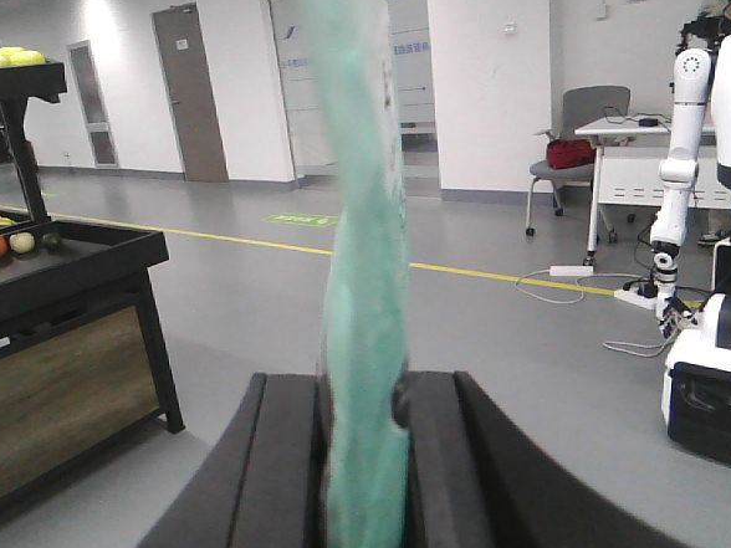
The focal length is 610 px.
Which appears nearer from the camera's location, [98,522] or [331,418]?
[331,418]

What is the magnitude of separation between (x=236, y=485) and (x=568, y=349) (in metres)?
2.545

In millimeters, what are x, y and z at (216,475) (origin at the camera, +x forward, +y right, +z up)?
(80, -19, -26)

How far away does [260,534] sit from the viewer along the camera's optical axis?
72 mm

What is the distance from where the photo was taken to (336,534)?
8.2 centimetres

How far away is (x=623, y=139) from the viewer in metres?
3.171

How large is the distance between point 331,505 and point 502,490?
0.073ft

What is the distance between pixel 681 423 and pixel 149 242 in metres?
1.705

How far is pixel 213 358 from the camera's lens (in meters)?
2.773

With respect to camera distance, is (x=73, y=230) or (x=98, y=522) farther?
(x=73, y=230)

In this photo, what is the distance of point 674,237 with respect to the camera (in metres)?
1.810

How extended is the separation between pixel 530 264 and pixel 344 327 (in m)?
3.482

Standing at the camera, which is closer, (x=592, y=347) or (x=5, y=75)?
(x=5, y=75)

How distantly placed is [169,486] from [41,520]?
370 mm

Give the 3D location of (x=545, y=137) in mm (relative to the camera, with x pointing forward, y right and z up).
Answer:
(4212, 1234, 942)

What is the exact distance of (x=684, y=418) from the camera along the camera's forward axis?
1.773m

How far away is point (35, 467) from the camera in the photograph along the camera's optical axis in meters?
1.856

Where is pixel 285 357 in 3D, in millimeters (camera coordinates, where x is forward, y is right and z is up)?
(2704, -352, -366)

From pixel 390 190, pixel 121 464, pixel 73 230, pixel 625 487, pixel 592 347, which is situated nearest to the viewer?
pixel 390 190

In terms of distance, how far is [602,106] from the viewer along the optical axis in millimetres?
3898

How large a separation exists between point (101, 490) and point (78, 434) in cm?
18.9

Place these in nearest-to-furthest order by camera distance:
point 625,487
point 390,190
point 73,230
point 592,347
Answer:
point 390,190
point 625,487
point 73,230
point 592,347

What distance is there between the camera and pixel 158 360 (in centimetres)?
213.5
